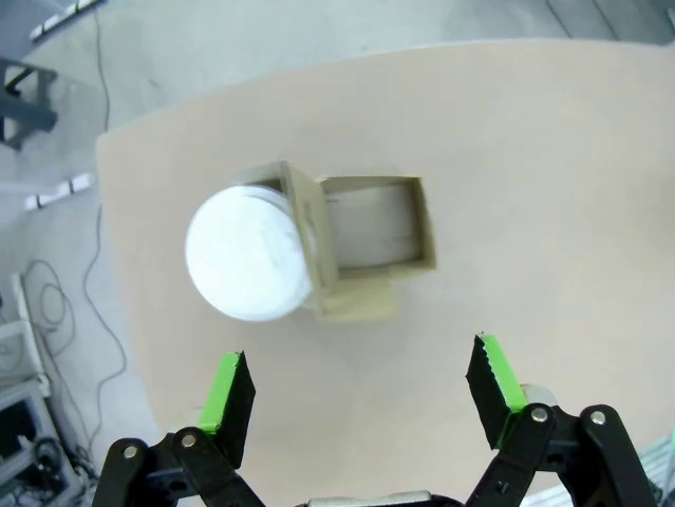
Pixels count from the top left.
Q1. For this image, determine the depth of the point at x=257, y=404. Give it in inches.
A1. Around 17.0 inches.

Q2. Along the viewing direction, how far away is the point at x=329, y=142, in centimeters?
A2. 41.4 centimeters, roughly.

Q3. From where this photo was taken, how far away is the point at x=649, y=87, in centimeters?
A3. 37.8 centimeters, roughly.

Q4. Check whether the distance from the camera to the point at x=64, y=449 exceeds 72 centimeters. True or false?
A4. true

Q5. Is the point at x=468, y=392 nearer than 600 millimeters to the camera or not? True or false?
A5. true

